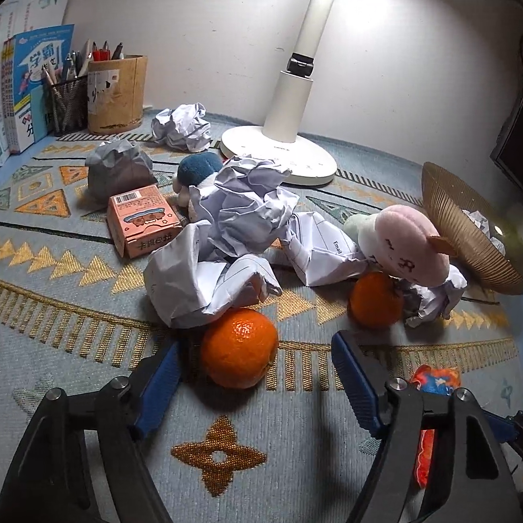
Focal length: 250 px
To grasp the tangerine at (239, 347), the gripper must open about 0.030 metres.
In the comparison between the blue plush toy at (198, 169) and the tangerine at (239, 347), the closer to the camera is the tangerine.
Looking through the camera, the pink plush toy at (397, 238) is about 0.110 metres away.
